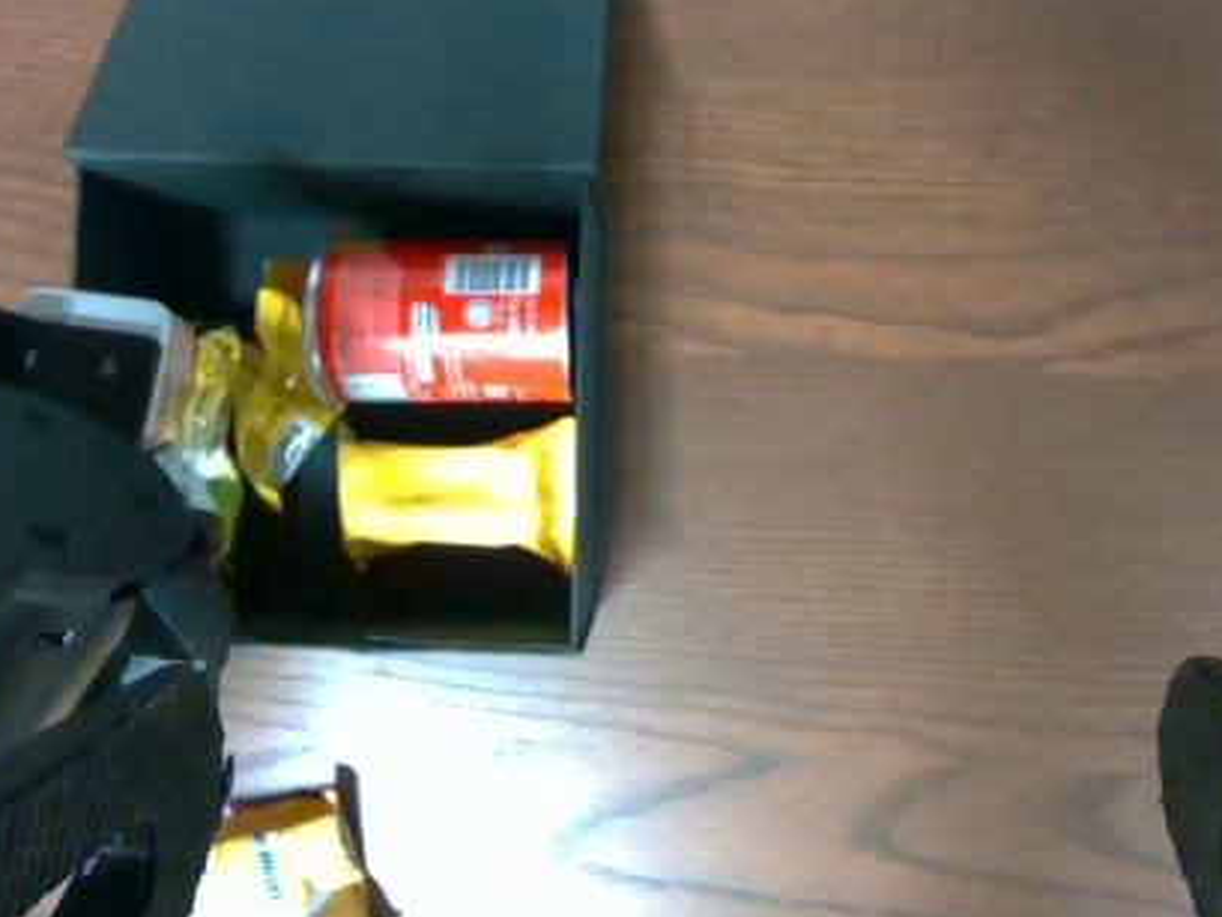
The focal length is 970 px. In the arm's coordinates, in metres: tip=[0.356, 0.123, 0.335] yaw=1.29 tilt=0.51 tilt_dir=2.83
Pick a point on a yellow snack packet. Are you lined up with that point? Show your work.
Yellow snack packet: pixel (455, 494)
Where the gripper would land: (666, 520)
Error right in the picture ≈ -0.087 m
Error up in the picture ≈ 0.013 m
Picture right, in the arm's axes = (cos(yaw), sin(yaw)) = (cos(1.29), sin(1.29)) = (0.277, 0.961)
Picture up, in the arm's axes = (-sin(yaw), cos(yaw)) = (-0.961, 0.277)
Move = error right * picture right + error up * picture up = -0.087 * (0.277, 0.961) + 0.013 * (-0.961, 0.277) = (-0.037, -0.080) m
Target = tip + move = (0.356, 0.123) + (-0.037, -0.080) = (0.319, 0.043) m
Length of the move = sqrt((-0.037)^2 + (-0.080)^2) = 0.088 m
Lined up (within 0.02 m)? 0.088 >= 0.02, so no
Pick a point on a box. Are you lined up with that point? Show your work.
Box: pixel (348, 88)
Where the gripper would land: (666, 520)
Error right in the picture ≈ -0.126 m
Error up in the picture ≈ 0.172 m
Picture right, in the arm's axes = (cos(yaw), sin(yaw)) = (cos(1.29), sin(1.29)) = (0.277, 0.961)
Picture up, in the arm's axes = (-sin(yaw), cos(yaw)) = (-0.961, 0.277)
Move = error right * picture right + error up * picture up = -0.126 * (0.277, 0.961) + 0.172 * (-0.961, 0.277) = (-0.200, -0.073) m
Target = tip + move = (0.356, 0.123) + (-0.200, -0.073) = (0.156, 0.050) m
Length of the move = sqrt((-0.200)^2 + (-0.073)^2) = 0.213 m
Lined up (within 0.02 m)? 0.213 >= 0.02, so no
